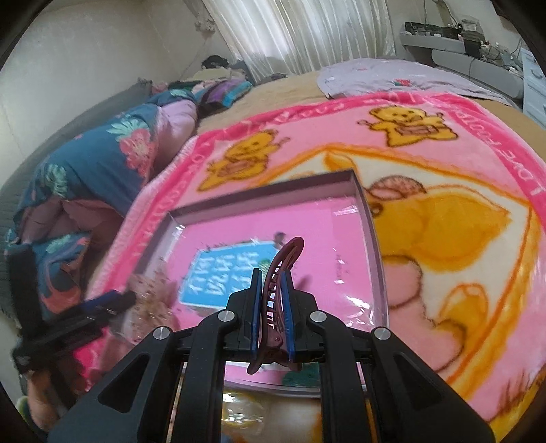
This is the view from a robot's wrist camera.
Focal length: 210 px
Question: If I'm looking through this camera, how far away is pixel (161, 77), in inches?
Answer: 69.4

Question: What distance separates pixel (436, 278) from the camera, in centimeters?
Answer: 14.3

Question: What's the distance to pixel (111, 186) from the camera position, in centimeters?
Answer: 40.1

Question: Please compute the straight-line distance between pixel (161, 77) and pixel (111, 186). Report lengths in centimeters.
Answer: 231.6

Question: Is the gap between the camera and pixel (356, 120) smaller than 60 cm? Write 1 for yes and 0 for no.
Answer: 1

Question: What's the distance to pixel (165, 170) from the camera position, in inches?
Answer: 21.4

